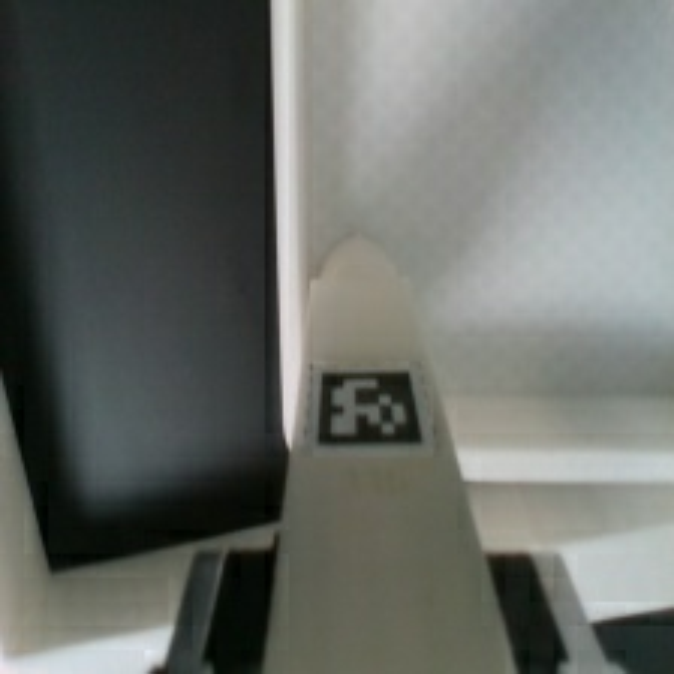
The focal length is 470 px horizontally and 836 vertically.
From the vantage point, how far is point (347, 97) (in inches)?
6.56

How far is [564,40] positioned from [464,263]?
5.3 centimetres

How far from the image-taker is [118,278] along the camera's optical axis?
0.185 m

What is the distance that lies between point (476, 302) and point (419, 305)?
21 millimetres

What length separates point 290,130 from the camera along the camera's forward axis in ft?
0.537

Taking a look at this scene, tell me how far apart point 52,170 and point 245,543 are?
0.362 feet

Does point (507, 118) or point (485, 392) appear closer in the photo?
point (507, 118)

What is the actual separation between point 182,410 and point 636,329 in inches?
6.99

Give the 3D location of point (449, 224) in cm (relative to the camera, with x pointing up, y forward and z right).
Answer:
(2.2, 17.4, 4.0)

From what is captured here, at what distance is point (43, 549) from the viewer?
21.0 cm

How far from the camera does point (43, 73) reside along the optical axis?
171mm

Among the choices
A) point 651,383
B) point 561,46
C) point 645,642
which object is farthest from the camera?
point 645,642

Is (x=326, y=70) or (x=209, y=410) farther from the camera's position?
(x=209, y=410)

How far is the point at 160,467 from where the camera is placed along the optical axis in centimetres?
20.0

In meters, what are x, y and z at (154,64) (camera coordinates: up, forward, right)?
(0.053, 0.168, -0.066)

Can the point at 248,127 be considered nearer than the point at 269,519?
Yes

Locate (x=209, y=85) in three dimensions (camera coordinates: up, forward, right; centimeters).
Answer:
(4.9, 16.9, -4.7)

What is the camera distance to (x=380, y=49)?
16.3 cm

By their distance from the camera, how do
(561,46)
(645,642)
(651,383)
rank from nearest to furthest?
(561,46) < (651,383) < (645,642)

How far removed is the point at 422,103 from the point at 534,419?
0.258ft

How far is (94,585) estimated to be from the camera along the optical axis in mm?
204

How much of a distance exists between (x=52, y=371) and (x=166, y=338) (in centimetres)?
4.9

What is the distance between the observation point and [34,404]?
0.645ft
